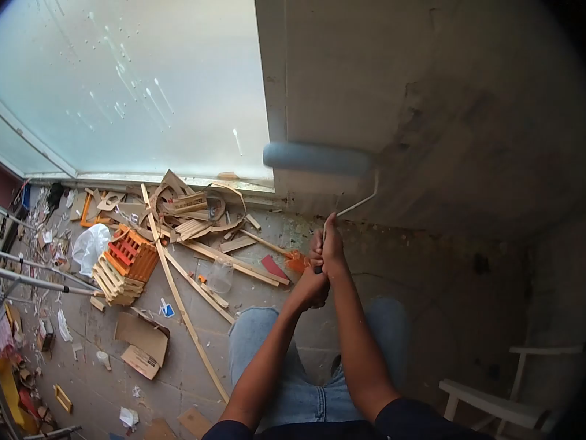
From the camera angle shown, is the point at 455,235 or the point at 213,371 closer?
the point at 213,371

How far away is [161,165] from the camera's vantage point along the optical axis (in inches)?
30.28

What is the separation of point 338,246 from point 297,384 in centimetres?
33.2

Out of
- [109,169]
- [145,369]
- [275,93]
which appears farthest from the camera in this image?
[109,169]

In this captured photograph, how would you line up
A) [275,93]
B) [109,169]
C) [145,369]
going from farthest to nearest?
1. [109,169]
2. [145,369]
3. [275,93]

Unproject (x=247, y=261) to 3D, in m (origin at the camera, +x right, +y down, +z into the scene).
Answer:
(-0.169, 0.155, 0.817)

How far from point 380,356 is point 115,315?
1.018 meters

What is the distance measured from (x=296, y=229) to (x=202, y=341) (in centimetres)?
56.7

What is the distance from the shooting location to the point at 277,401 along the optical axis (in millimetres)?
363

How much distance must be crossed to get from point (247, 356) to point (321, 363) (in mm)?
417

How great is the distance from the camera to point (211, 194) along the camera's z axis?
87.4 cm

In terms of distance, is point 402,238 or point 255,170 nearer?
point 255,170

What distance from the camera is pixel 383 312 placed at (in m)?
0.420

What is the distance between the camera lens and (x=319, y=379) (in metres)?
0.690

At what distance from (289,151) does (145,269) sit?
0.713 meters

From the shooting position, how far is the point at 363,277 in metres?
0.809

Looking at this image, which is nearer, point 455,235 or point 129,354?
point 129,354

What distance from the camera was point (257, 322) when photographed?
1.523ft

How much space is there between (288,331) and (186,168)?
0.685 meters

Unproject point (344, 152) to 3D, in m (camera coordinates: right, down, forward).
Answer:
(0.112, -0.145, 0.458)

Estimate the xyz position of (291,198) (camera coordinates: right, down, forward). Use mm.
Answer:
(-4, -74, 762)

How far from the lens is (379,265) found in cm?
82.4

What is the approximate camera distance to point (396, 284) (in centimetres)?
81.2
